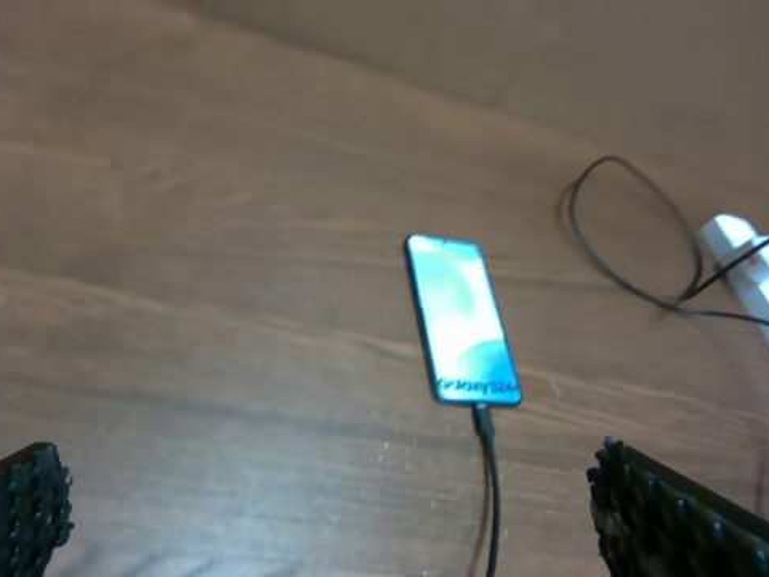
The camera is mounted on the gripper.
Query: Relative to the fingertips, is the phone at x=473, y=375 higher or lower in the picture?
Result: higher
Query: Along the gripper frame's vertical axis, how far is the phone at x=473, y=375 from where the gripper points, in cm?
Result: 16.7 down
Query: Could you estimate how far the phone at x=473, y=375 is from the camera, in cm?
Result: 40.5
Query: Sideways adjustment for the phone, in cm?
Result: 12.2 to the right
